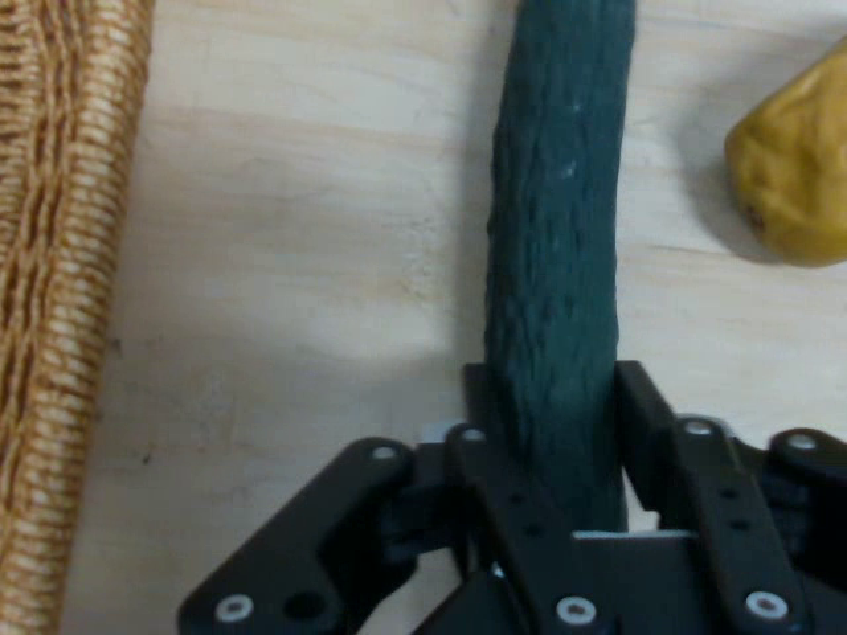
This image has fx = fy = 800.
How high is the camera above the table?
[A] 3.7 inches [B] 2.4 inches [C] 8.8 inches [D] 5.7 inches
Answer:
C
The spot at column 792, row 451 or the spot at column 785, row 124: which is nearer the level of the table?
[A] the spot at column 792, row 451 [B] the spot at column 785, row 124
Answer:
B
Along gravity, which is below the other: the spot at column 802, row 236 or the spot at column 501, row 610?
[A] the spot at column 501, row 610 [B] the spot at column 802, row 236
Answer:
B
